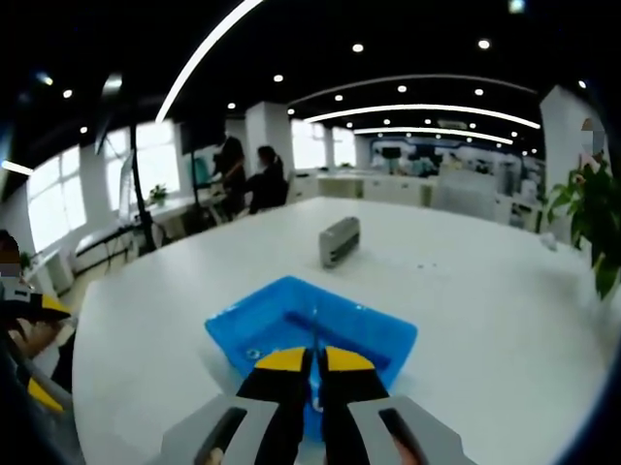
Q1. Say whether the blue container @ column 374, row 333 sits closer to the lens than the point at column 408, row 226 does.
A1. Yes

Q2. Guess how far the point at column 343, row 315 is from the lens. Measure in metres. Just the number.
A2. 0.209

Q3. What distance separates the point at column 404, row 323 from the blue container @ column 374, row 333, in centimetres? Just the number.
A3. 3.5

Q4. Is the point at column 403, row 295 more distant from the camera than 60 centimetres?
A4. No

